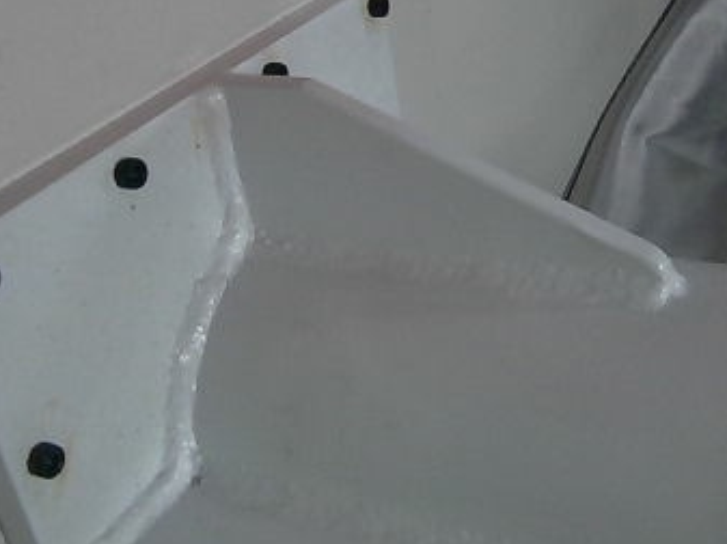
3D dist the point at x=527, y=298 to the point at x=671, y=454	2.4 inches
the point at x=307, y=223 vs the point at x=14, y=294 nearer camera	the point at x=14, y=294
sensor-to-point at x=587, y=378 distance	10.9 inches
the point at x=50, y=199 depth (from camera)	10.9 inches
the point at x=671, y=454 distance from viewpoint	10.3 inches
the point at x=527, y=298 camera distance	11.7 inches
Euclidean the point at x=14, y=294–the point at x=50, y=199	1.1 inches
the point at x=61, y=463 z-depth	11.5 inches
